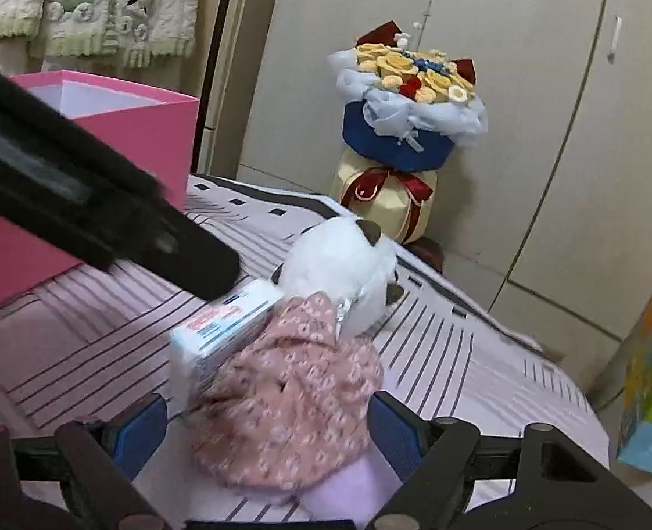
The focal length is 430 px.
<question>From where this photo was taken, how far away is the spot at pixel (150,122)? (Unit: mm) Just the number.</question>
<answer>288</answer>
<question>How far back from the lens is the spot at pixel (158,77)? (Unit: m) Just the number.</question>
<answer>1.096</answer>
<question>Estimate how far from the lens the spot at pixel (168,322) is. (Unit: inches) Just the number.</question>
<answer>10.2</answer>
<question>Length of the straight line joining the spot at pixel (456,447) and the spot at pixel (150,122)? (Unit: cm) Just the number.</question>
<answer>29.4</answer>
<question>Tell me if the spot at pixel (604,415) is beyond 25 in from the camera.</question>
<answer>Yes.</answer>
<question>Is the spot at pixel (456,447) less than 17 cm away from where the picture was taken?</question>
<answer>Yes.</answer>
